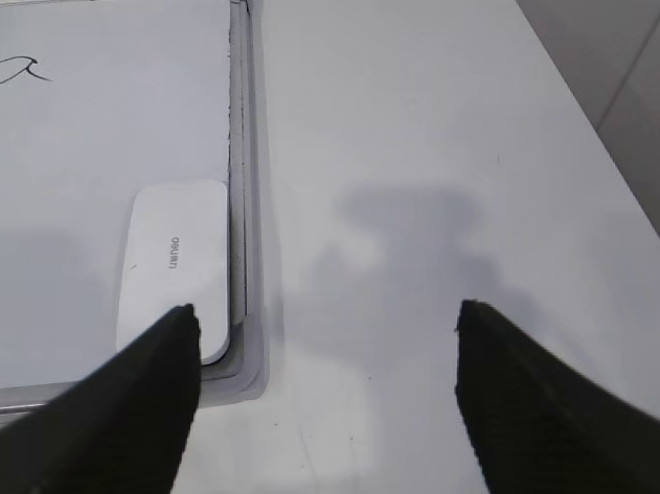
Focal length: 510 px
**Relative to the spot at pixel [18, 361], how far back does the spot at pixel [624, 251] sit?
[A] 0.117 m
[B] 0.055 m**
B

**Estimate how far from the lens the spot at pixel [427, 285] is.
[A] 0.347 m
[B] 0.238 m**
A

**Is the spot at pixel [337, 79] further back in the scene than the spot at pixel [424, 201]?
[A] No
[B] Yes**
B

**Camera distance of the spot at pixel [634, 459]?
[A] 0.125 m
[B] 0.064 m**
B

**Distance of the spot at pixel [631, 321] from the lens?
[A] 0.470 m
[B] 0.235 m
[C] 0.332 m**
C

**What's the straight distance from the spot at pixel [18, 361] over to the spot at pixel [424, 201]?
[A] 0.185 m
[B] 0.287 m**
B

